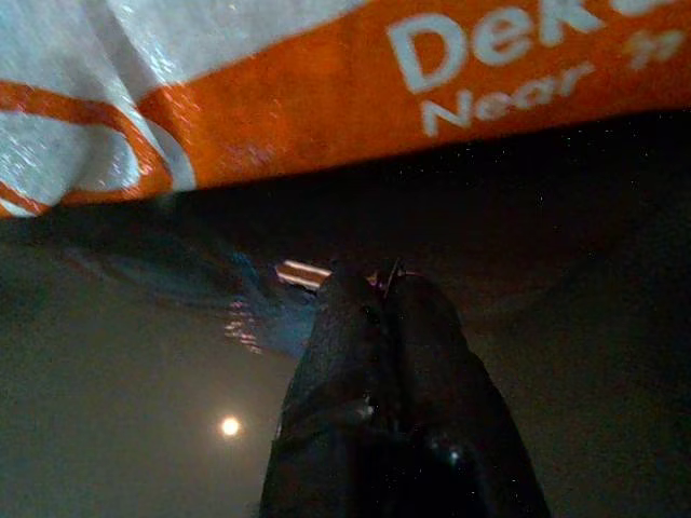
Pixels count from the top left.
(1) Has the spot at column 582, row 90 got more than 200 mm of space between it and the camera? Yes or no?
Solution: no
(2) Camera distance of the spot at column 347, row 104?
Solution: 93 mm
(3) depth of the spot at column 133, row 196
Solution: 133 mm
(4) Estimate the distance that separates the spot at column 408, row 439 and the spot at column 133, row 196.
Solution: 114 mm
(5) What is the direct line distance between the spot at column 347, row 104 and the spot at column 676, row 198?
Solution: 102 mm
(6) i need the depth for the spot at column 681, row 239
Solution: 121 mm
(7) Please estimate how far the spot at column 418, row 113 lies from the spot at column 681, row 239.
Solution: 86 mm
